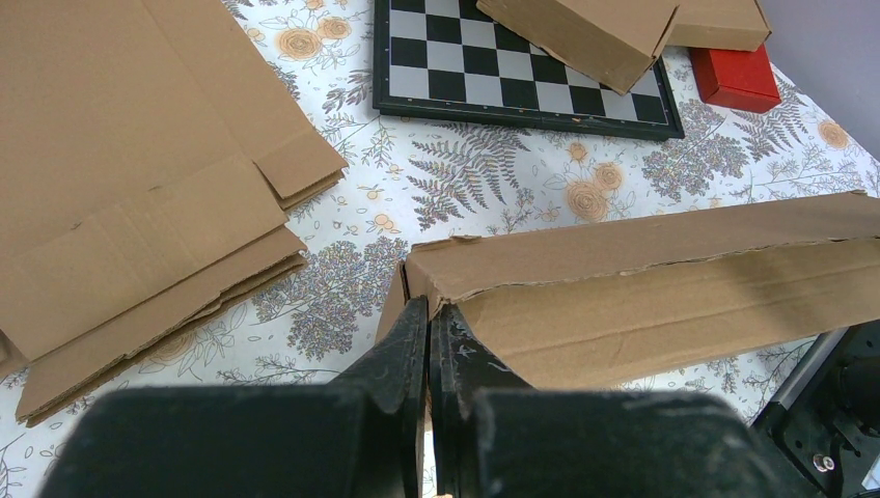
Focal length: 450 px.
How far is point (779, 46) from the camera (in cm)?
56.6
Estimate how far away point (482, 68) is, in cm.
43.1
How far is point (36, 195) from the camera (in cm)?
31.3
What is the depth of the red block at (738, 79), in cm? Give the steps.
Actual size ≈ 8.9 cm
Edges: (696, 81), (774, 79)
Apparent size = √((774 - 696)² + (81 - 79)²) = 78 px
Distance from the camera = focal length · actual size / apparent size = 450 · 8.9 / 78 = 51.3 cm
